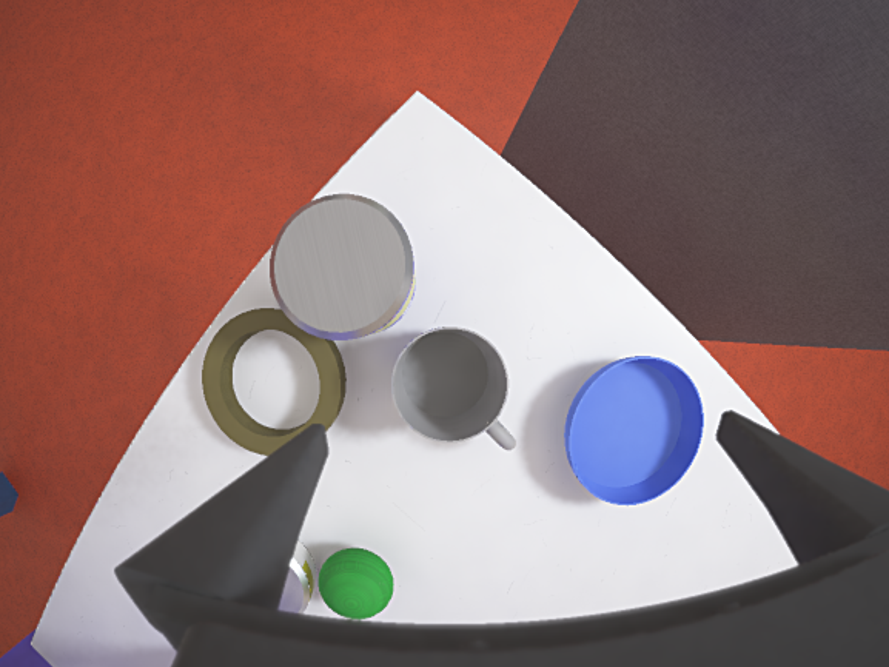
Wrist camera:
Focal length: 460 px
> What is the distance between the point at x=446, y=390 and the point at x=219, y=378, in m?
~0.164 m
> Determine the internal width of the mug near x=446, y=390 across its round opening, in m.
~0.068 m
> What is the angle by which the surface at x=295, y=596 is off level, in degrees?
~1°
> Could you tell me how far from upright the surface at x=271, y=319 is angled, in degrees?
~90°
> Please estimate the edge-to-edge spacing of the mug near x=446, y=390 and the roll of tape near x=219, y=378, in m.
~0.038 m
